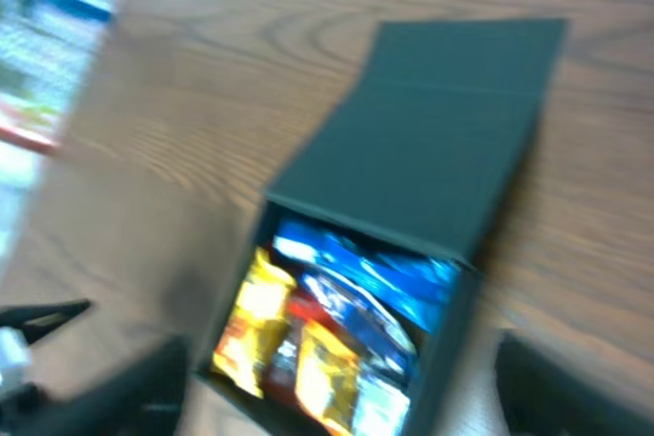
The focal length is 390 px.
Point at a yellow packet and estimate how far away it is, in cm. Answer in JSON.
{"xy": [250, 343], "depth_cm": 34.7}
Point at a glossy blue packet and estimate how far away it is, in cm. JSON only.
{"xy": [406, 279], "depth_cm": 30.3}
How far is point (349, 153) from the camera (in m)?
0.382
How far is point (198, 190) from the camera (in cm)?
54.8
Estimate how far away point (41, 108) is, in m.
0.827
